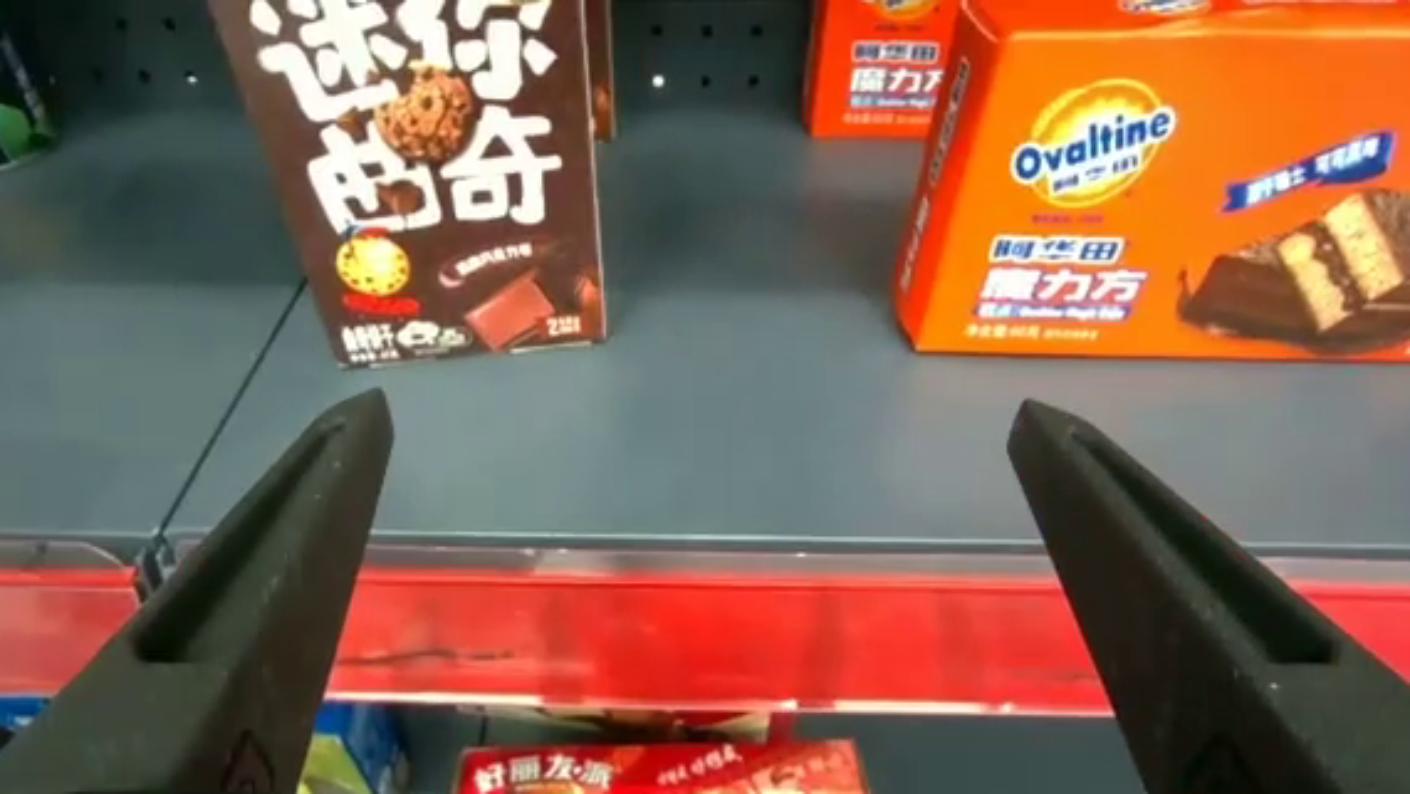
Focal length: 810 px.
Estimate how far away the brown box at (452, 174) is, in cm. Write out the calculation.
Real size ≈ 8.8 cm
Endpoints: (274, 184), (596, 167)
Apparent size = √((596 − 274)² + (184 − 167)²) = 322 px
Depth = focal length × real size ÷ apparent size = 810 × 8.8 ÷ 322 = 22.1 cm
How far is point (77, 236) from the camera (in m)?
0.329
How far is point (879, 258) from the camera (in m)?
0.322
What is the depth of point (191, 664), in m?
0.076
